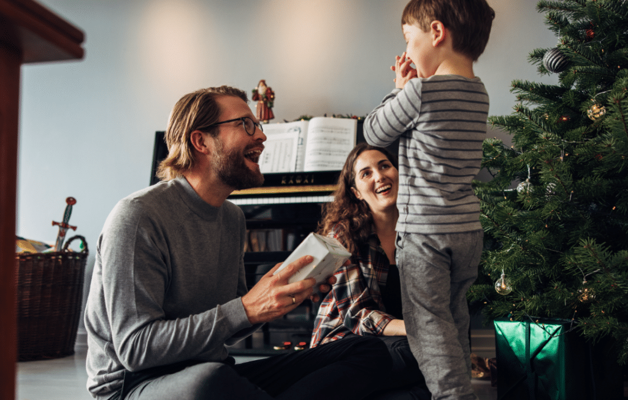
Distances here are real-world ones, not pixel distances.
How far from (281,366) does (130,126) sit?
267 centimetres

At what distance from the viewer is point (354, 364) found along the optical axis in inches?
49.2

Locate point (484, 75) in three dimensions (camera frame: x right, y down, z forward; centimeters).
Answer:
(102, -75, 283)

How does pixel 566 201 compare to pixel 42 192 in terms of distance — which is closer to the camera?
pixel 566 201

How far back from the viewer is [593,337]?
5.11 feet

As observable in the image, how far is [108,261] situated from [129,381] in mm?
266

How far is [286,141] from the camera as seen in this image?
108 inches

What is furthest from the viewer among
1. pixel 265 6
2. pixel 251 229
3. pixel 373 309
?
pixel 265 6

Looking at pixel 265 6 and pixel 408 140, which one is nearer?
pixel 408 140

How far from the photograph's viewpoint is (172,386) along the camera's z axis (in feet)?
3.22

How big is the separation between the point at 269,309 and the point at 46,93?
3331 millimetres

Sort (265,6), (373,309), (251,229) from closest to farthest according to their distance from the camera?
(373,309)
(251,229)
(265,6)

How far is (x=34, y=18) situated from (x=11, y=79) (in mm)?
59

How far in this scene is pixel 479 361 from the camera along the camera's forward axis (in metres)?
2.22

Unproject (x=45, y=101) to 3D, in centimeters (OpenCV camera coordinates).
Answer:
(-201, -74, 355)

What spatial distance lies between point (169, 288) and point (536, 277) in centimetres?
134

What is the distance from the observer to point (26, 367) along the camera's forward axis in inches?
101

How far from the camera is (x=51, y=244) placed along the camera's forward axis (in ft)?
11.2

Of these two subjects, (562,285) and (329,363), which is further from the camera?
(562,285)

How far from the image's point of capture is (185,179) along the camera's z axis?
1.27 m

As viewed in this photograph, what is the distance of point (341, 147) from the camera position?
2611mm

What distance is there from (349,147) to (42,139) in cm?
240

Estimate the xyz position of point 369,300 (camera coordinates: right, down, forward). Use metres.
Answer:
(0.18, 0.33, 1.58)
